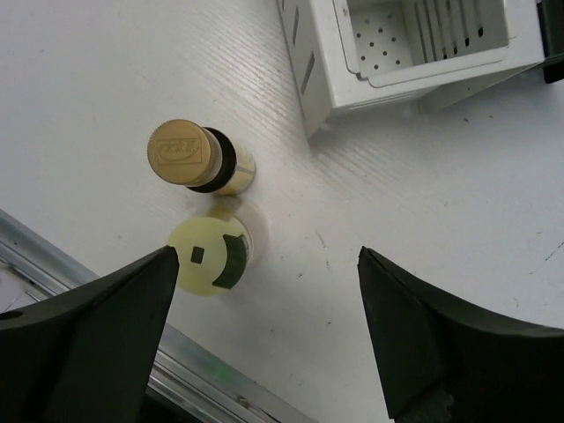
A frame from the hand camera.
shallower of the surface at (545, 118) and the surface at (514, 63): The surface at (514, 63)
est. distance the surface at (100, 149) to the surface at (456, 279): 33.3 centimetres
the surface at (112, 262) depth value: 30.2 centimetres
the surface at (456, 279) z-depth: 30.8 centimetres
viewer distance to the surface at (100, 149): 29.3 centimetres
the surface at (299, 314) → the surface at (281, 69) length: 21.2 centimetres
